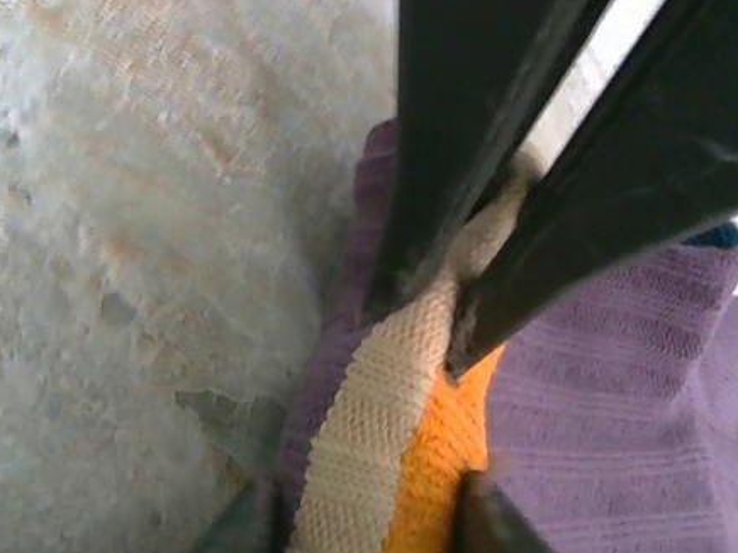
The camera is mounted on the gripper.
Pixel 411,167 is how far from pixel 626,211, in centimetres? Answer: 2.2 cm.
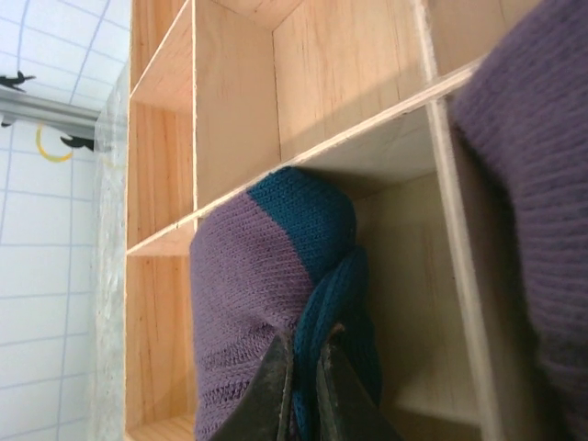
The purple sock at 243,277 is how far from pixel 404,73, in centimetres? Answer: 9.3 cm.
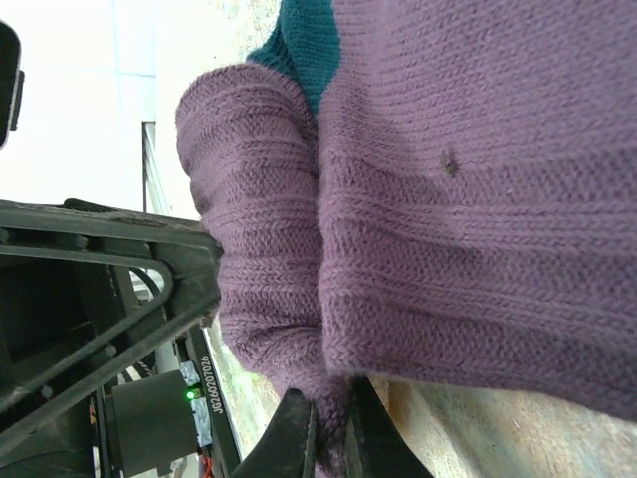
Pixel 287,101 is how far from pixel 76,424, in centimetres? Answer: 25.1 cm.
